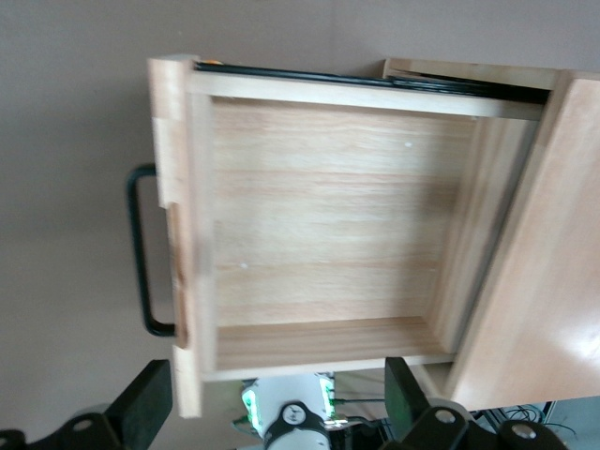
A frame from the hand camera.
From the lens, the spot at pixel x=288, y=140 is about 34 centimetres away.
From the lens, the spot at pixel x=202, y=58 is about 48 centimetres away.
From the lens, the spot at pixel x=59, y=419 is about 72 centimetres away.
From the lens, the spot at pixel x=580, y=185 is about 28 centimetres away.
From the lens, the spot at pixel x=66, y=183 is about 52 centimetres away.
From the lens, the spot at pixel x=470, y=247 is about 37 centimetres away.
